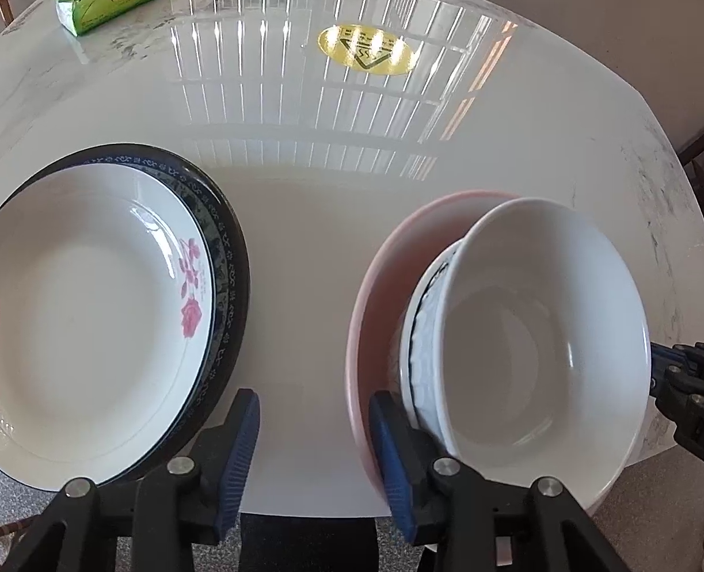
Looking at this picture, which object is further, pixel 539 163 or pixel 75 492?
pixel 539 163

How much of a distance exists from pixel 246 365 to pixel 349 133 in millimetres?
176

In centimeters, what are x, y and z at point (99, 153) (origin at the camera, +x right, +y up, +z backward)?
(-15.2, 8.6, -16.6)

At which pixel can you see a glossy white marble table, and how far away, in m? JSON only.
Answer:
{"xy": [319, 183], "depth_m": 0.221}

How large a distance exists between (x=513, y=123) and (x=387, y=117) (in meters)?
0.141

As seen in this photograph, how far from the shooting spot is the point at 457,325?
16.6 centimetres

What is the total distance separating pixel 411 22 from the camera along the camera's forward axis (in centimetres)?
33.7

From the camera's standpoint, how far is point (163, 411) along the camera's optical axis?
0.126 m

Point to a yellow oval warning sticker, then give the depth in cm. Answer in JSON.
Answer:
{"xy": [365, 50], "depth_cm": 29.0}

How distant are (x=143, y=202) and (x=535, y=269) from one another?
19.9 cm

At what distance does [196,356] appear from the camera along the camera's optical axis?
0.440 ft

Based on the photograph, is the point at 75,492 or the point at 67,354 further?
the point at 67,354

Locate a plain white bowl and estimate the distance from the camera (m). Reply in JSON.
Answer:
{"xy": [543, 332], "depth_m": 0.171}

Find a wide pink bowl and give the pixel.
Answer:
[376, 309]

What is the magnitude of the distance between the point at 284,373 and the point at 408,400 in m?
0.090

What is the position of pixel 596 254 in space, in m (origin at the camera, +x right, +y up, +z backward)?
(0.116, 0.016, -0.138)

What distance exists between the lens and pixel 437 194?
0.239 metres

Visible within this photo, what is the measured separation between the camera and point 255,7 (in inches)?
11.62

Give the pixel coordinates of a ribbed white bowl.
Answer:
(419, 321)

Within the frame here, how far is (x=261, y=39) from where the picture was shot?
0.270 meters

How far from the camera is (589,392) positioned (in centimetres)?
14.8

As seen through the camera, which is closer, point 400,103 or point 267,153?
point 267,153
